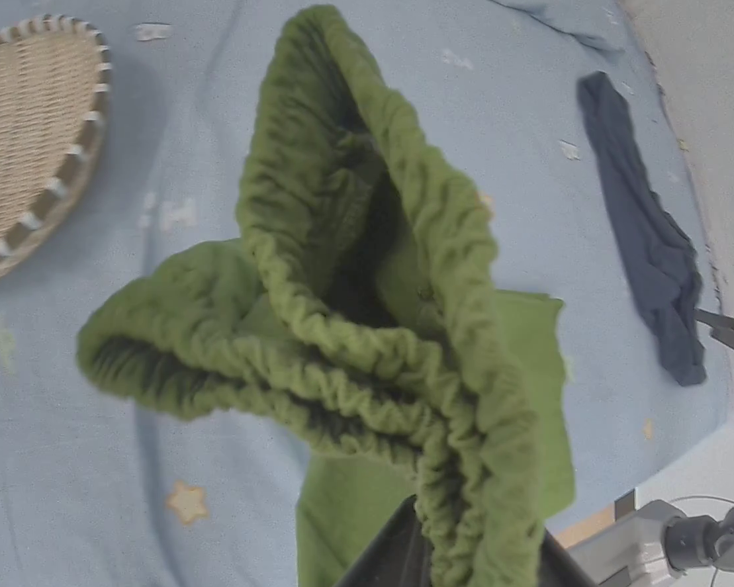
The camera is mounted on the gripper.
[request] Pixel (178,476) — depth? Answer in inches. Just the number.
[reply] 10.1
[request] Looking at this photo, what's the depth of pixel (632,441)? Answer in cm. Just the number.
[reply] 38.7
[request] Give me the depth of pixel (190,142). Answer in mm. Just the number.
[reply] 318
